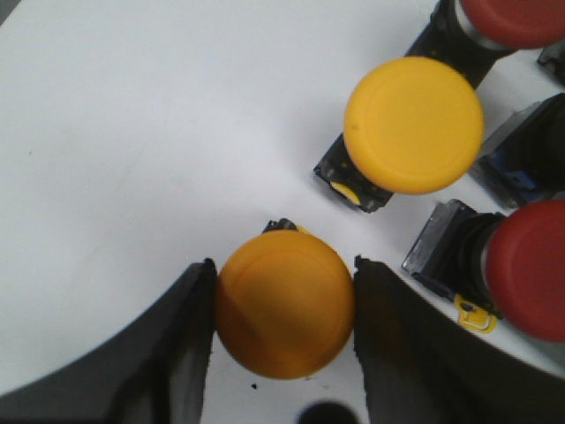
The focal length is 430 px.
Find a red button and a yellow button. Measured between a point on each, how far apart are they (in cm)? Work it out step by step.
Red button: pixel (526, 249), depth ≈ 11.7 cm
Yellow button: pixel (415, 125), depth ≈ 11.9 cm
Gap in the image plane ≈ 4.4 cm
Depth gap = 11.9 - 11.7 = 0.2 cm
Distance = √(gap in the image plane² + depth gap²) = √(4.4² + 0.2²) = 4.4 cm
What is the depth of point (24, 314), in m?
0.184
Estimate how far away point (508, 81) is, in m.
0.201
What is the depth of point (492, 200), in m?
0.196
